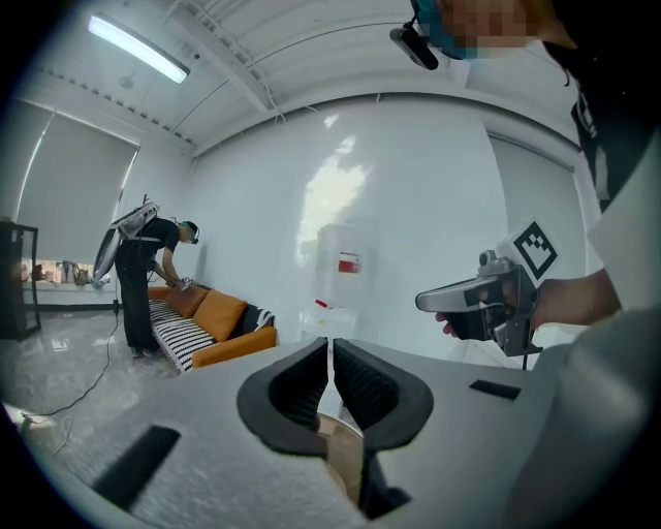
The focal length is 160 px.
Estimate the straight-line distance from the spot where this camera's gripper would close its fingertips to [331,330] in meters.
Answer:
0.691

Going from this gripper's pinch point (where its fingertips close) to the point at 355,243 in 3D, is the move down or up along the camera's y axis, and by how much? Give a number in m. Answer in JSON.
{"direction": "up", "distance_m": 0.164}

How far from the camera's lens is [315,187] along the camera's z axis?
3.906 ft

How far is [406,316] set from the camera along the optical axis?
92.4 cm

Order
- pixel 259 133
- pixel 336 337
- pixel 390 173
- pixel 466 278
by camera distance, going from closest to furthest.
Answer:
pixel 336 337, pixel 466 278, pixel 390 173, pixel 259 133

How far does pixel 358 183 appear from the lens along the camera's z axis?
1078 millimetres

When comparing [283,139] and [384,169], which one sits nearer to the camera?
[384,169]

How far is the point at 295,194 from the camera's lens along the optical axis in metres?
1.247

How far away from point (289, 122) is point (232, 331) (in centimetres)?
220.7

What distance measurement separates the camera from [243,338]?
916mm

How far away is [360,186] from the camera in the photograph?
3.517ft

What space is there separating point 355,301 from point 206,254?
6.187ft

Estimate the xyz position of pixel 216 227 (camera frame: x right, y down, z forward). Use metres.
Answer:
(-1.385, -0.431, 1.592)

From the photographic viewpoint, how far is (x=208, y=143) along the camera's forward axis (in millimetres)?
1710

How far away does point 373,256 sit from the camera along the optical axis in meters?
1.017

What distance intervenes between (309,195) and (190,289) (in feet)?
5.460

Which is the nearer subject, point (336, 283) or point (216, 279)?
point (336, 283)

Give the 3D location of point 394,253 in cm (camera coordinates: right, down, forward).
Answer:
(40.4, -6.6, 97.6)

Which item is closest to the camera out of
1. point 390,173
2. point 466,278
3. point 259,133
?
point 466,278

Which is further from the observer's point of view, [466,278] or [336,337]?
[466,278]

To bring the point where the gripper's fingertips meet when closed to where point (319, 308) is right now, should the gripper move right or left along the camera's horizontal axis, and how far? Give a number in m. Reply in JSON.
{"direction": "left", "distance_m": 0.076}

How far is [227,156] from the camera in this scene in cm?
169.1

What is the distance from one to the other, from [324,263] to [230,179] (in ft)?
5.816

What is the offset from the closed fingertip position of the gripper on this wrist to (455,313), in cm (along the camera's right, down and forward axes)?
(14.8, 0.9, 5.1)

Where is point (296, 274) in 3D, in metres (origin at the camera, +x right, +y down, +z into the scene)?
(-0.273, 0.082, 1.189)

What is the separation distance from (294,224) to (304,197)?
23.8 centimetres

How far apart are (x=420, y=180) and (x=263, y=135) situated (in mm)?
1821
